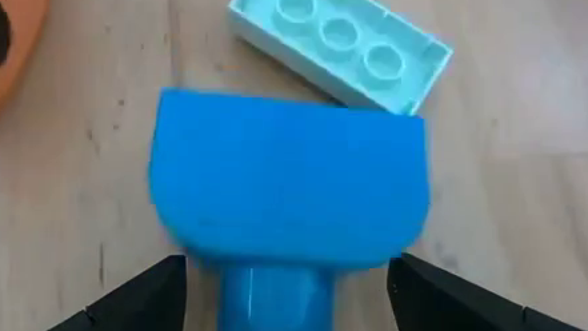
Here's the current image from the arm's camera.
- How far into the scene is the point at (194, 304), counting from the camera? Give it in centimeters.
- Close to 11.1 cm.
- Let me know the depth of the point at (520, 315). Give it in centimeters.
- The camera is 7.3 cm from the point at (520, 315).
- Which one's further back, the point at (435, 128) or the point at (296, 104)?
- The point at (435, 128), I'd say.
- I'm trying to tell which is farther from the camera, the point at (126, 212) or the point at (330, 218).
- The point at (126, 212) is the farther one.
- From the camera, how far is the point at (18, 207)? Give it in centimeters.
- Roughly 11.0 cm.
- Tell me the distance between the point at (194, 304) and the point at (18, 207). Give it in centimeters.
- About 5.6 cm.
